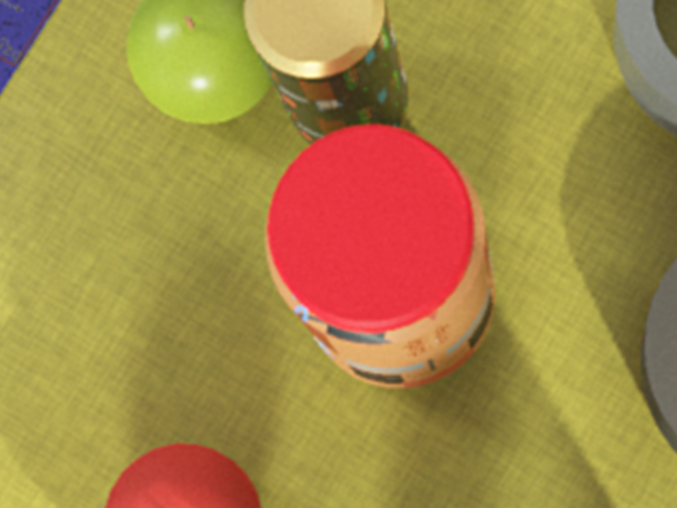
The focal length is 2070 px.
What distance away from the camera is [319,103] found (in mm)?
812

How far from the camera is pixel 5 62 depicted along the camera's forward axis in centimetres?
183.9

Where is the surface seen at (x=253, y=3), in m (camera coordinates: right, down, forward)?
(-0.032, -0.094, 0.779)

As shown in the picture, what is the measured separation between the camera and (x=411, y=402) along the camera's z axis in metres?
0.878

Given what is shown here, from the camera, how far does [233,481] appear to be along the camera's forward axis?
83.3 cm

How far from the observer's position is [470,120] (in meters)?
0.899

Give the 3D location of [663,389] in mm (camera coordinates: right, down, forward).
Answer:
(129, 54, 820)

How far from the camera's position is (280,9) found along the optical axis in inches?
30.58

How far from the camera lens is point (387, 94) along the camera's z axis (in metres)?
0.842

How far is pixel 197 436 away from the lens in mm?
885
